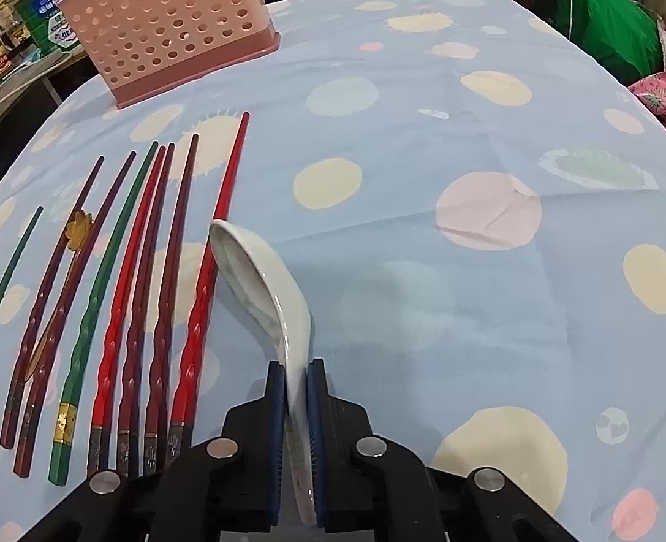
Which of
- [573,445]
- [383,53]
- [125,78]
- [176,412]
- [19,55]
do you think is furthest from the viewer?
[19,55]

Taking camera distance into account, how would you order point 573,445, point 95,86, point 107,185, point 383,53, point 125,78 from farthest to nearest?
point 95,86, point 125,78, point 383,53, point 107,185, point 573,445

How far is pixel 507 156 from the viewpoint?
0.17m

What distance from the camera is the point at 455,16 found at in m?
0.30

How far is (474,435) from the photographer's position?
108 millimetres

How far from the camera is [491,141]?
181 millimetres

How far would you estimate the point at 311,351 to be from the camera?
0.437 feet

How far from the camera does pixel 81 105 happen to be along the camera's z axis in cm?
40.1

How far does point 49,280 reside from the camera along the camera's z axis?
0.643ft

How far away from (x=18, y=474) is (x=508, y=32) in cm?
47.5

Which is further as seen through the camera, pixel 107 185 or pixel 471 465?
pixel 107 185

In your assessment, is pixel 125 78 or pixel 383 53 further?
pixel 125 78

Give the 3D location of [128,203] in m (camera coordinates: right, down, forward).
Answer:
(-0.130, -0.045, 0.216)

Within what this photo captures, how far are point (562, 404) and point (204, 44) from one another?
0.37 metres

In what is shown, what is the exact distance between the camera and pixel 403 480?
0.206 feet

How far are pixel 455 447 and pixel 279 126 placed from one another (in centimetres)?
20.1

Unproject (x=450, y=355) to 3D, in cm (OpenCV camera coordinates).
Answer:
(4.1, 2.9, 12.6)

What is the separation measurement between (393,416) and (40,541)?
0.11m

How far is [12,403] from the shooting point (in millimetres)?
145

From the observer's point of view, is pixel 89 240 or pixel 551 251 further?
pixel 89 240

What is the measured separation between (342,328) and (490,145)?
4.87 inches

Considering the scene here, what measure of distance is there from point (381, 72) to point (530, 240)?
17.0cm

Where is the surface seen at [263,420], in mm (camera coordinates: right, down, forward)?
(-16, 35, 83)
